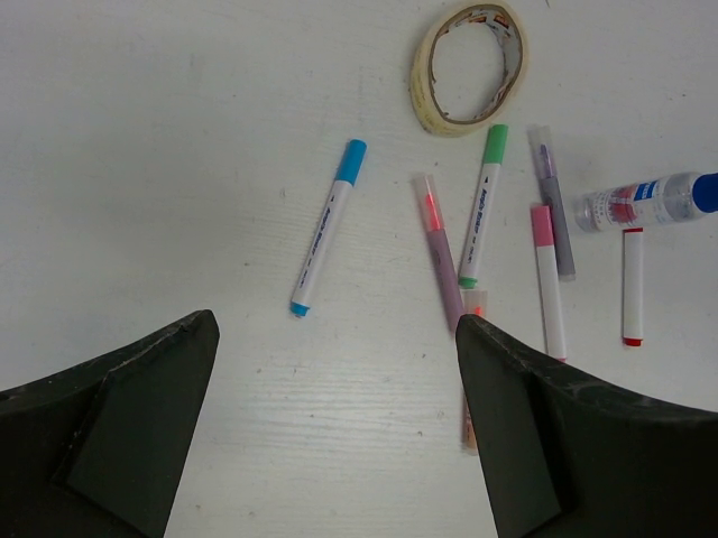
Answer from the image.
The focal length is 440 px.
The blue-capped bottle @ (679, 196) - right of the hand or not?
Yes.
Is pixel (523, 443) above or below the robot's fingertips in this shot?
Below.
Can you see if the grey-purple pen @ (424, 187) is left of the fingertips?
No.
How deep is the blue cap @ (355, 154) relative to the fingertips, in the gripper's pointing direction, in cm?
~16.6 centimeters.
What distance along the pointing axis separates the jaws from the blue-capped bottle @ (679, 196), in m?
~0.125 meters.
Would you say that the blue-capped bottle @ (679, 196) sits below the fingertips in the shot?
No.
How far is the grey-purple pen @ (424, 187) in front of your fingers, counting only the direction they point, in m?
~0.158 meters.
